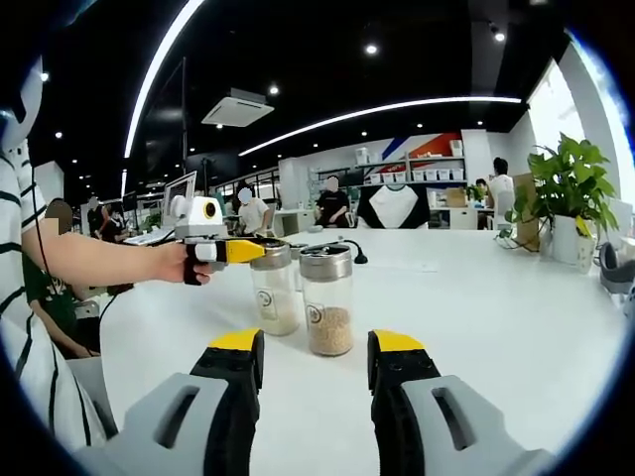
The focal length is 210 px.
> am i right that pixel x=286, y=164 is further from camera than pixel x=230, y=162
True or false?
True
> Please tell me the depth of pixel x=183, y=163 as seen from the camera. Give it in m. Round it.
Approximately 0.8 m
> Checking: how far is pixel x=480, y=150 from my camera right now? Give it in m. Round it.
Approximately 3.4 m
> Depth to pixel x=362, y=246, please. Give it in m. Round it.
Approximately 0.7 m
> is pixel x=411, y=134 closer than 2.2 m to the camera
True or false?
False
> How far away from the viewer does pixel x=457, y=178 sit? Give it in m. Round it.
Approximately 3.8 m
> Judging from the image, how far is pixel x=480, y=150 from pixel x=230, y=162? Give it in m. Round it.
Approximately 5.1 m
